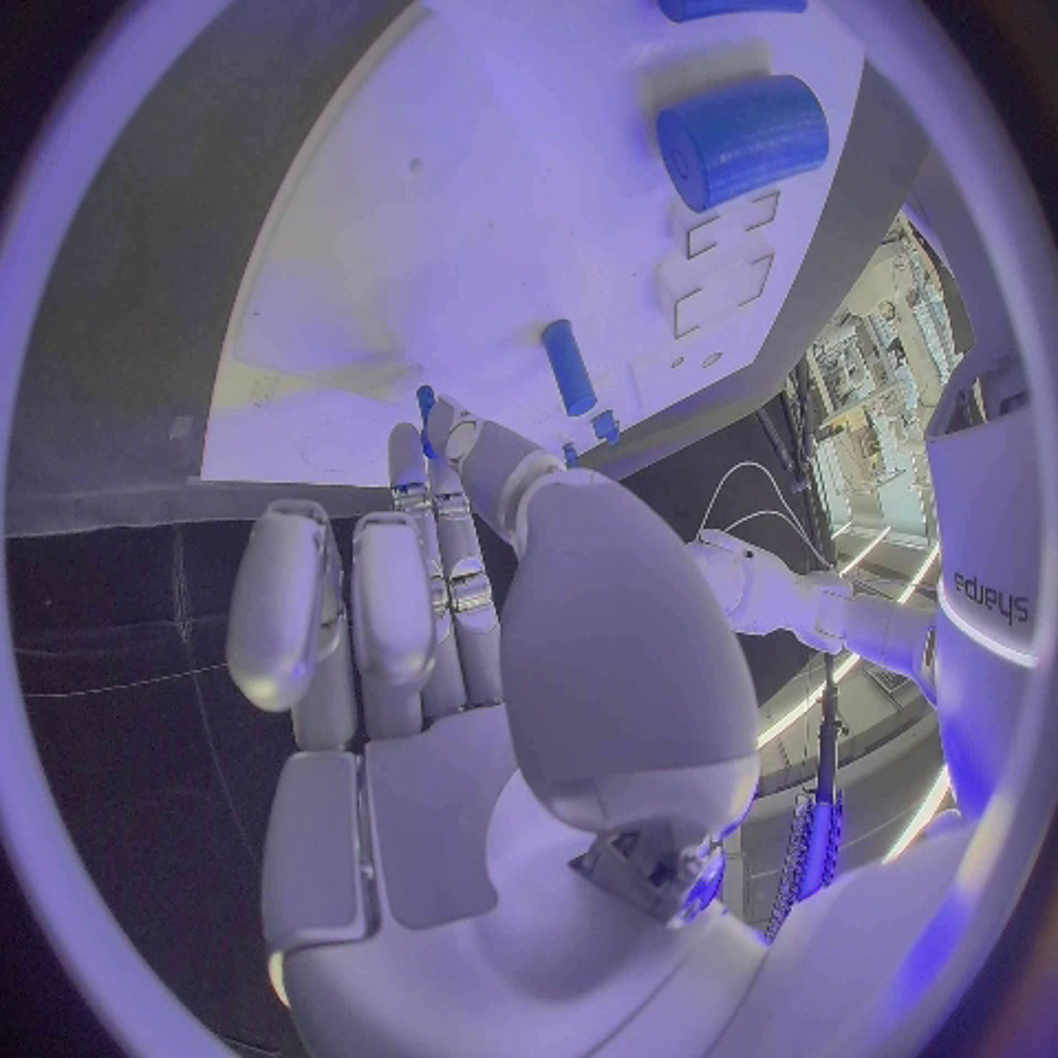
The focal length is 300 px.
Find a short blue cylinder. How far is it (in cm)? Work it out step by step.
Location: (578, 395)
Edges: (552, 321), (584, 411)
Size in the image = √((584 - 552)² + (411 - 321)²) = 96 px
True size ≈ 4.4 cm
Depth = focal length × true size / size in the image = 300 × 4.4 / 96 = 13.8 cm
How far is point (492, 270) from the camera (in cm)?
10.9
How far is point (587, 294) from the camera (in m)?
0.137
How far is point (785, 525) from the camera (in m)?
0.571
